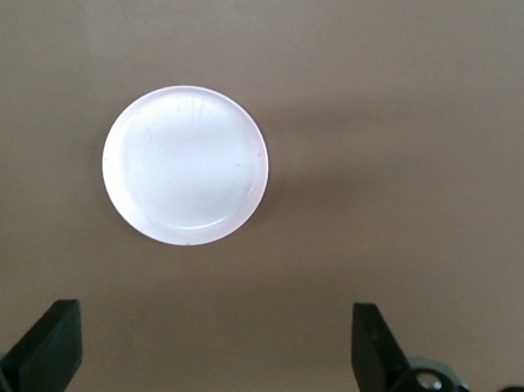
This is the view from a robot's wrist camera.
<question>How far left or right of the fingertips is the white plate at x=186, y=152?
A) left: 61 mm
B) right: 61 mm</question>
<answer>A)</answer>
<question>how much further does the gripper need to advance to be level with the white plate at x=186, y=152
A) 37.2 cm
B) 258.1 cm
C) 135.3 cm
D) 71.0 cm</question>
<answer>A)</answer>
